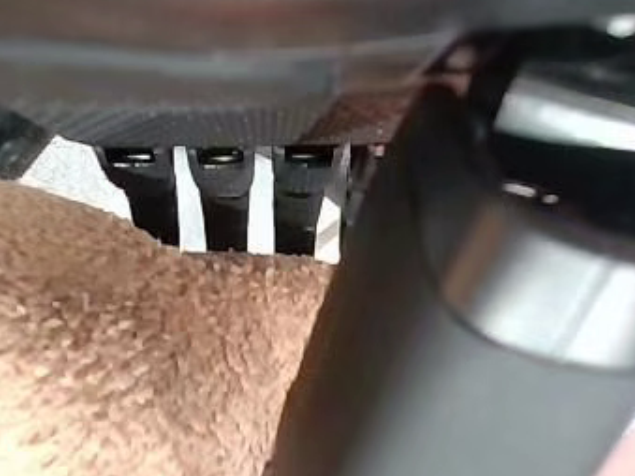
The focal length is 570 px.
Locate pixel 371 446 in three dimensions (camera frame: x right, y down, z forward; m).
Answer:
(0.006, 0.024, 0.065)

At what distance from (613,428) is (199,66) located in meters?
0.056

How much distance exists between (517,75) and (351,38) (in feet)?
0.051

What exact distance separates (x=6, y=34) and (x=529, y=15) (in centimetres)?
4.8

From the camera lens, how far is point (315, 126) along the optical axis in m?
0.081

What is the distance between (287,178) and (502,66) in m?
0.073

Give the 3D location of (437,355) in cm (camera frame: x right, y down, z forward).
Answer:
(1.2, 1.2, 5.9)

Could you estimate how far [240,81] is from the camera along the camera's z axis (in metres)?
0.060

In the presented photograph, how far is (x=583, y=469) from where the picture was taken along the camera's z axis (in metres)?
0.065

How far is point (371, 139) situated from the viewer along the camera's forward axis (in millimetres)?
91

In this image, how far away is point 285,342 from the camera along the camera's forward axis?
0.120 meters

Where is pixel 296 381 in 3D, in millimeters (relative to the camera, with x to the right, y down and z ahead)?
(-3, 20, 79)

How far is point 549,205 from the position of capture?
5.4 cm

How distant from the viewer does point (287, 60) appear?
0.189 ft

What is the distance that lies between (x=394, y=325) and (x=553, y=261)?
1.6 centimetres

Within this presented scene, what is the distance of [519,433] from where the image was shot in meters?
0.061

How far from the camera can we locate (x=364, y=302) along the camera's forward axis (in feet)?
0.211
